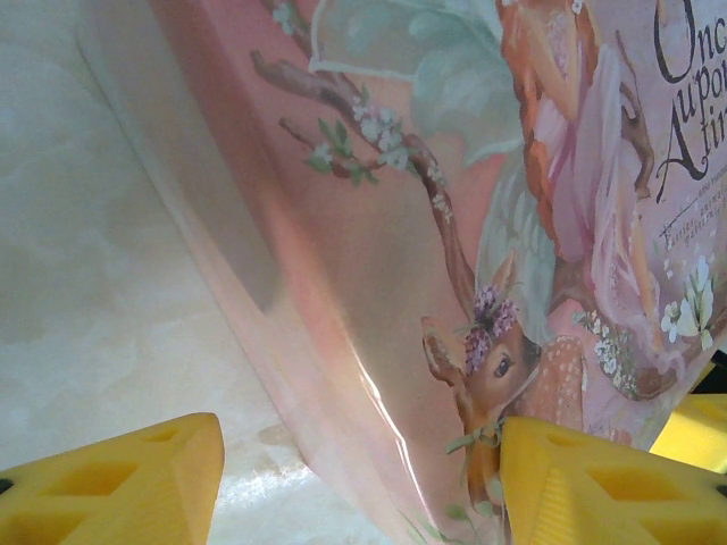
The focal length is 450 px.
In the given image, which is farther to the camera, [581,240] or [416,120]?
[581,240]

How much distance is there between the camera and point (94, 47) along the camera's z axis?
0.119 m

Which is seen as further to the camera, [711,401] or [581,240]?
[711,401]

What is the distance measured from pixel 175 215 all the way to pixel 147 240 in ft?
0.036

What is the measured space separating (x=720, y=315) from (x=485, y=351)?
5.26 inches

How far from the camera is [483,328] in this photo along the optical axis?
0.086m

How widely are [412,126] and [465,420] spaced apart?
55 mm

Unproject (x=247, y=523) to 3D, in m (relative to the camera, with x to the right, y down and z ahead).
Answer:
(-0.038, 0.087, 0.155)

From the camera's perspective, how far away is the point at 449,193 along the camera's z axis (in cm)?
7.8

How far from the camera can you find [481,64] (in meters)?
0.080

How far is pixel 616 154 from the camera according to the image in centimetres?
11.2

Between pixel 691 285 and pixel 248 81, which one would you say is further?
pixel 691 285

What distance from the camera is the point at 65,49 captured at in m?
0.117

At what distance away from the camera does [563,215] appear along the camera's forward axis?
100 millimetres

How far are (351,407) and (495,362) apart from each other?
30 mm

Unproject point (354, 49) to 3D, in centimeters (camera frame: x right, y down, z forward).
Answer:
(0.0, -3.4, 6.6)

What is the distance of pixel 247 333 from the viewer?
14.2 centimetres

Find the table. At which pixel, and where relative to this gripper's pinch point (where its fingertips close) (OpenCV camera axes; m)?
[91, 227], offset (-0.074, -0.048, 0.029)
